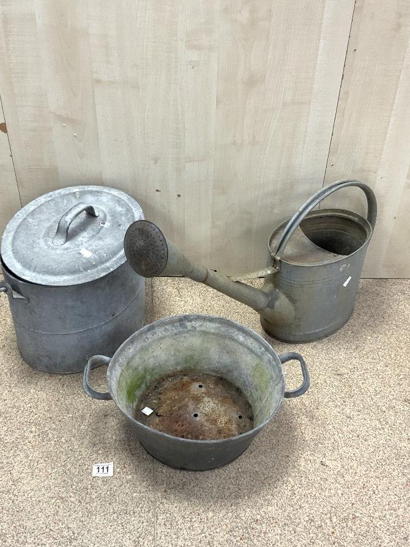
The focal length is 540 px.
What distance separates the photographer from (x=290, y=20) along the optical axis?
5.16ft

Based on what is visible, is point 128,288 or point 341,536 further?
point 128,288

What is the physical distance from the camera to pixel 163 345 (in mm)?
1617

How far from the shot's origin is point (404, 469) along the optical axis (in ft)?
4.90

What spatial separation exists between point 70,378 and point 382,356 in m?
1.03

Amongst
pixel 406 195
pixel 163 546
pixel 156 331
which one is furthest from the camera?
pixel 406 195

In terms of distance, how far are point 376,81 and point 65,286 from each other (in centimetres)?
113

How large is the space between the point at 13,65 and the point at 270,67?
78 centimetres

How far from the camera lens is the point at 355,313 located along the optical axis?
77.6 inches

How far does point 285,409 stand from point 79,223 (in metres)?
0.85

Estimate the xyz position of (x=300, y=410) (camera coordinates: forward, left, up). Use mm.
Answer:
(1644, -291, -418)

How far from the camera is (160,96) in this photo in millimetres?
1700

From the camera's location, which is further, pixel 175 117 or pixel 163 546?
pixel 175 117

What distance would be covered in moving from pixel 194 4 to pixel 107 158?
554 mm

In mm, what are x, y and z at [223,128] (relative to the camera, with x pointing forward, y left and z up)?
(1758, -58, 469)

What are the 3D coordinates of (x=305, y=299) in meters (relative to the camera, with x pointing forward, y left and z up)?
(1.73, -0.32, -0.08)

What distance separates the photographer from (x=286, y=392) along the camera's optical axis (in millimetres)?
1444

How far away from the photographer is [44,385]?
5.58ft

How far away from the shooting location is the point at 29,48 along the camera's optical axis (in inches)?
63.8

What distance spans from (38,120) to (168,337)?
2.69 ft

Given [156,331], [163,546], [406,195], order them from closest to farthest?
[163,546] → [156,331] → [406,195]

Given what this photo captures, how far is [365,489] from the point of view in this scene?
144 centimetres

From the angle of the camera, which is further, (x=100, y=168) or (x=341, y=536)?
(x=100, y=168)
